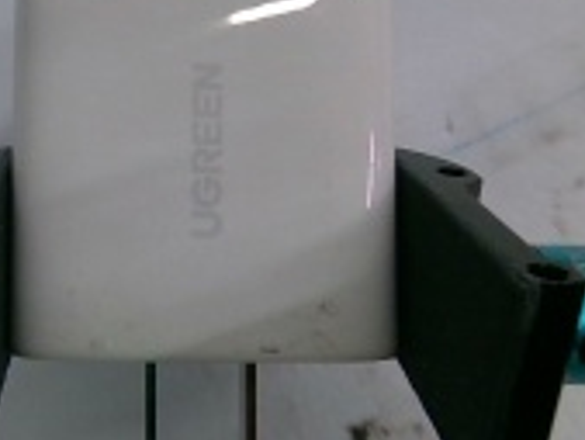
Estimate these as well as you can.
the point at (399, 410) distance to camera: 141 mm
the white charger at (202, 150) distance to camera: 79 mm
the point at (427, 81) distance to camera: 147 mm
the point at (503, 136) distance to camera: 148 mm
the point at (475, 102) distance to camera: 148 mm
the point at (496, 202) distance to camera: 147 mm
